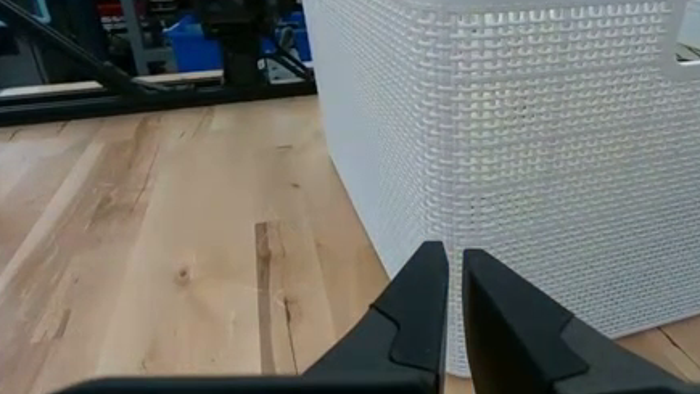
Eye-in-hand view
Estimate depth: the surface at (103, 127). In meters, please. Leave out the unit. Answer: 0.659
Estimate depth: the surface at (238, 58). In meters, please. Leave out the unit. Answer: 0.700
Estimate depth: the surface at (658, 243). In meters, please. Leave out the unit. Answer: 0.253
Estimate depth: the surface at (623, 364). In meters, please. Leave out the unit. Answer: 0.058
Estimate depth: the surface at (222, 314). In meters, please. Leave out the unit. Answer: 0.344
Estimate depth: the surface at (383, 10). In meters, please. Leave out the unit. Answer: 0.218
